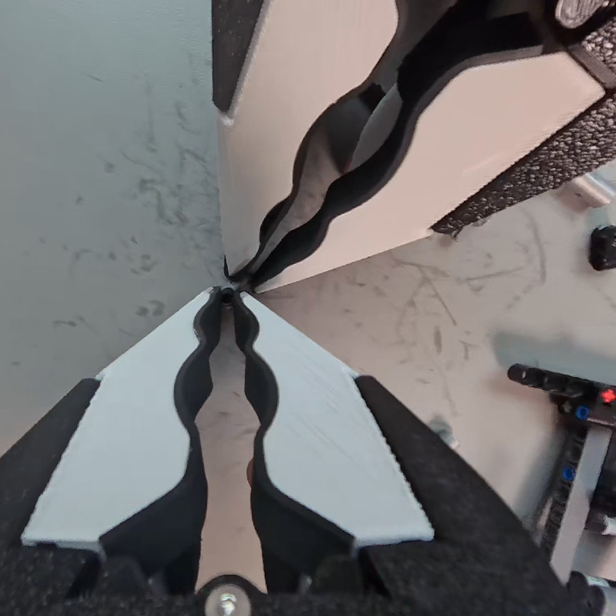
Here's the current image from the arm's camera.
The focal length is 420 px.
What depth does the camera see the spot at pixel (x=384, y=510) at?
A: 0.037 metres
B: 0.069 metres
B
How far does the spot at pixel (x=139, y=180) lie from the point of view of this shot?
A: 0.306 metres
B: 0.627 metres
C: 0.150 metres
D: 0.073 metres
C
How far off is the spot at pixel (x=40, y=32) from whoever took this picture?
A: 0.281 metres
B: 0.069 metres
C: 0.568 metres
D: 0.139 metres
D
